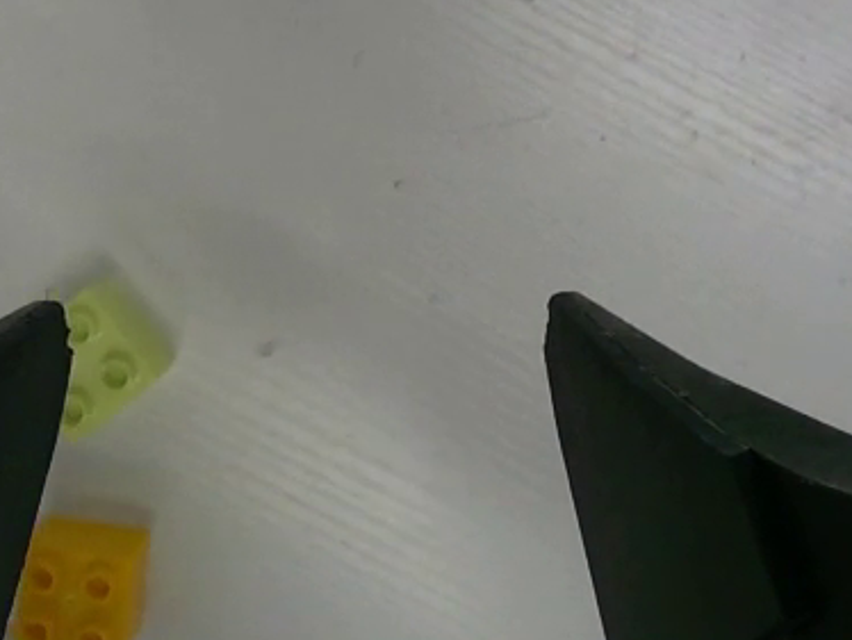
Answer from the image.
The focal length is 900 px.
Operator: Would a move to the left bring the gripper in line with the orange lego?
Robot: yep
